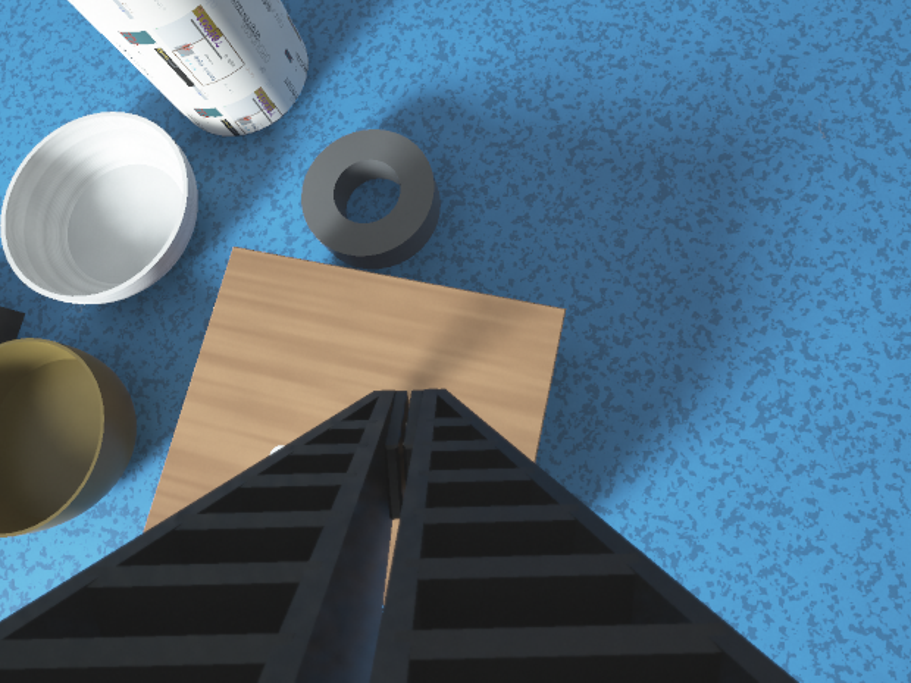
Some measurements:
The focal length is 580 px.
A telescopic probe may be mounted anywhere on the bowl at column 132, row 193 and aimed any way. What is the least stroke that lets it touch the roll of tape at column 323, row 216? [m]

0.052

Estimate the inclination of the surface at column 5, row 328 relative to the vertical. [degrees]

0

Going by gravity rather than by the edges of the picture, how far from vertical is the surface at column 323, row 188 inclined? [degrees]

90

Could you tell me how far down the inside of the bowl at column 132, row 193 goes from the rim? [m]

0.023

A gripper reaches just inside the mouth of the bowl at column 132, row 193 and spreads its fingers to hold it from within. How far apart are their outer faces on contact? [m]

0.092

